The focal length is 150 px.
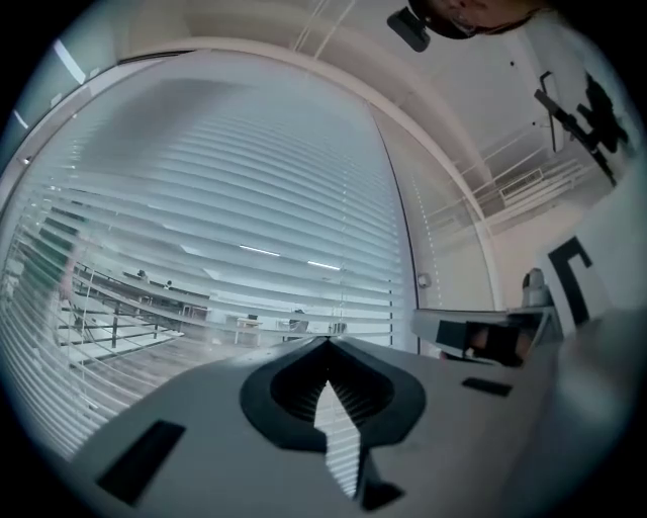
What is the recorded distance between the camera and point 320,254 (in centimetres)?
24.0

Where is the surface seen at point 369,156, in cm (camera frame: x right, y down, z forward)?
(14.5, -33.6, 43.0)

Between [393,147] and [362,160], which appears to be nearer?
[362,160]

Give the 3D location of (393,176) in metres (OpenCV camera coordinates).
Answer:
(0.235, -0.284, 0.458)

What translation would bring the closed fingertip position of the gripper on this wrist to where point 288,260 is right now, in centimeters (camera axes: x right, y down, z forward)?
(-6.0, -5.2, 10.4)

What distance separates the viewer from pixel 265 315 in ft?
0.591

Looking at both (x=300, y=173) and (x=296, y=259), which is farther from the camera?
(x=300, y=173)

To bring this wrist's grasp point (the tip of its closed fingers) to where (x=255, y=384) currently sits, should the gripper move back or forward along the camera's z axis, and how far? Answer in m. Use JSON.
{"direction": "back", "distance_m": 0.062}

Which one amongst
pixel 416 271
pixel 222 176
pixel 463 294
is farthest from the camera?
pixel 463 294

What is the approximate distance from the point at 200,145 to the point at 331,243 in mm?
308

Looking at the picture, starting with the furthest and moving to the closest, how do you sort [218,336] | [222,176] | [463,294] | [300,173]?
[463,294] → [300,173] → [222,176] → [218,336]

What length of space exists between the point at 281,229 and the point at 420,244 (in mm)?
379

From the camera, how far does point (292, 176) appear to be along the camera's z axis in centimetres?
26.4

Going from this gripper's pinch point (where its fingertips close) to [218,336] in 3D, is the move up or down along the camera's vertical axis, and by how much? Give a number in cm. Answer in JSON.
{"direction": "down", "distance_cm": 3.8}

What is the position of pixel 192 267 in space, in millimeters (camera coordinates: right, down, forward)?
(-162, 10, 152)

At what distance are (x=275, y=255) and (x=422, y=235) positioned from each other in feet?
1.401

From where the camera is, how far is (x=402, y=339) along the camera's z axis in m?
0.263

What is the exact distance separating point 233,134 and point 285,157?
0.412ft

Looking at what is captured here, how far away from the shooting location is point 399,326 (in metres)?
0.269

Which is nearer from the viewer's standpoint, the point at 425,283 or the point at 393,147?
the point at 425,283

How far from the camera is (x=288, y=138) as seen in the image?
0.294 metres

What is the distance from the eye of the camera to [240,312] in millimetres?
167

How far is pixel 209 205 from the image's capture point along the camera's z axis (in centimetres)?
18.1

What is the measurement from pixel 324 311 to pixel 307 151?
1.111 ft

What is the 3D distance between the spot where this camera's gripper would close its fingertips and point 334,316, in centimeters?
11.3

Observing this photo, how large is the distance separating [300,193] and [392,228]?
9.10 inches

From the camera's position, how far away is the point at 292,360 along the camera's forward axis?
69 millimetres
